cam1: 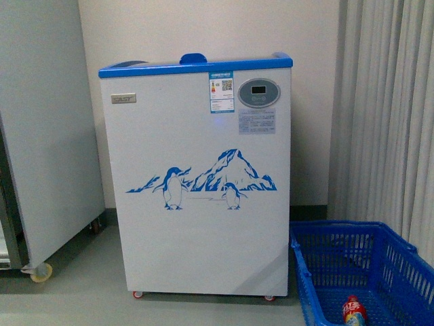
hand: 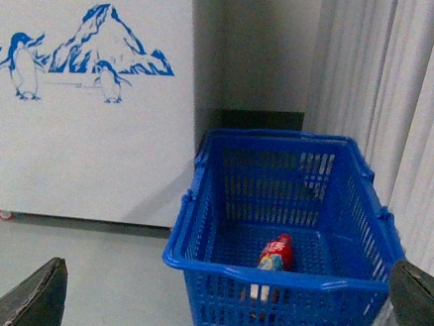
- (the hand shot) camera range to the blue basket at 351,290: 52cm
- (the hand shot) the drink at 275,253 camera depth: 80cm
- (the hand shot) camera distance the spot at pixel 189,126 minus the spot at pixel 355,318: 20cm
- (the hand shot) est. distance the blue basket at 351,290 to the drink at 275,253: 28cm
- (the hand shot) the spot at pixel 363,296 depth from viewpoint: 53cm
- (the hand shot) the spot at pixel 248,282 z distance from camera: 53cm
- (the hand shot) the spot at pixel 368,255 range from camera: 64cm
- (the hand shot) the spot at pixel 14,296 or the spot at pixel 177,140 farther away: the spot at pixel 177,140
